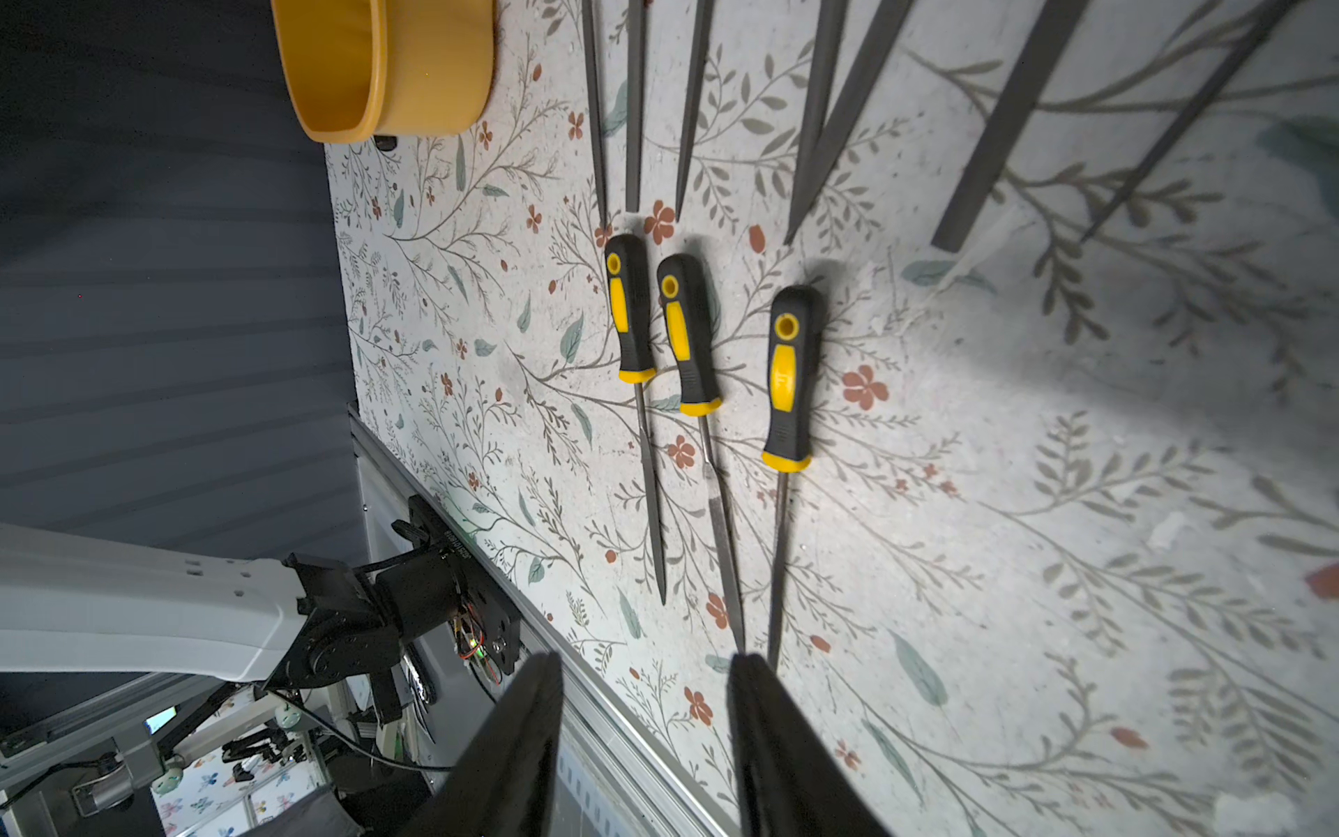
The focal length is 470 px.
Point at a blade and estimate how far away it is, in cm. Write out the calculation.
Location: (648, 455)
Opposite edges: (640, 384), (662, 603)
Size in pixels = √((662 - 640)² + (603 - 384)²) = 220 px
True size ≈ 11.2 cm
Distance from the camera = focal length · true size / size in pixels = 470 · 11.2 / 220 = 23.9 cm
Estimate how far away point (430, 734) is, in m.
0.665
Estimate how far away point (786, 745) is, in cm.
6.7
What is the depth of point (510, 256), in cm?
28.6
